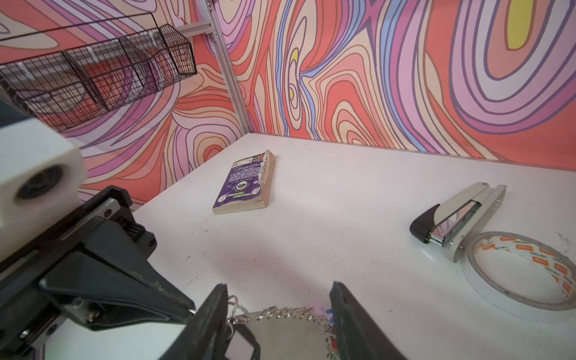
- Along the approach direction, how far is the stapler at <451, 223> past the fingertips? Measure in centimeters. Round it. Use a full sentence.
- In the pointing direction, the distance still to close between the jaws and the stapler at <451, 223> is 16cm.
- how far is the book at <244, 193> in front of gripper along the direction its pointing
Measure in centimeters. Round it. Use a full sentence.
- The along-axis distance from the fingertips to the book at <244, 193> works out to 35cm.
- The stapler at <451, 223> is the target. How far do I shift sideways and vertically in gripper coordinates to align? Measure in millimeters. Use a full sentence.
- In the tool frame, pointing the fingers straight at the stapler at <451, 223> calls for a shift of 251mm to the right and 93mm down.
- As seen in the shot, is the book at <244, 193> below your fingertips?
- No.
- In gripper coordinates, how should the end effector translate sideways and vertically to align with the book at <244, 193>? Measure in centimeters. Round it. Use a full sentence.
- The sideways and vertical offset from the gripper's axis to the book at <244, 193> is 7cm to the left and 15cm down.
